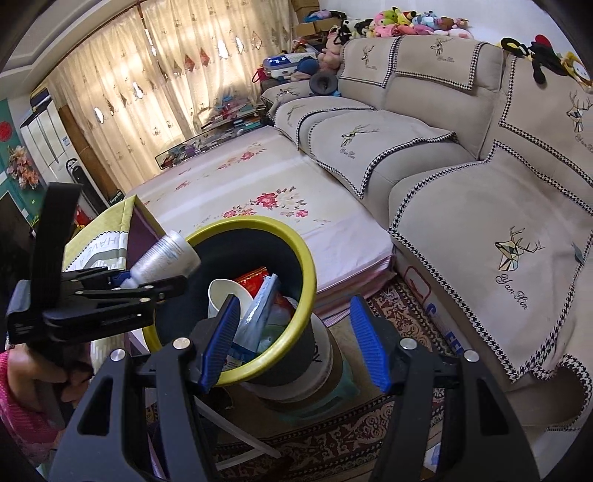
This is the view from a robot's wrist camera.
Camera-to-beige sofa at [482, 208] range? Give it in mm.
454 mm
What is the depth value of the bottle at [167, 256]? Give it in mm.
189 mm
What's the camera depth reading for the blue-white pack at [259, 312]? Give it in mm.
291 mm
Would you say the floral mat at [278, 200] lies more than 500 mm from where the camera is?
yes
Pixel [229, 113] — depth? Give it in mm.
2114 mm
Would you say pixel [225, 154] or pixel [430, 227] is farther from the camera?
pixel [225, 154]
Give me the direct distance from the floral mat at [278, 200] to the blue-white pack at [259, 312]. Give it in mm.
906 mm
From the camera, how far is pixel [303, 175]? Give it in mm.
1258 mm
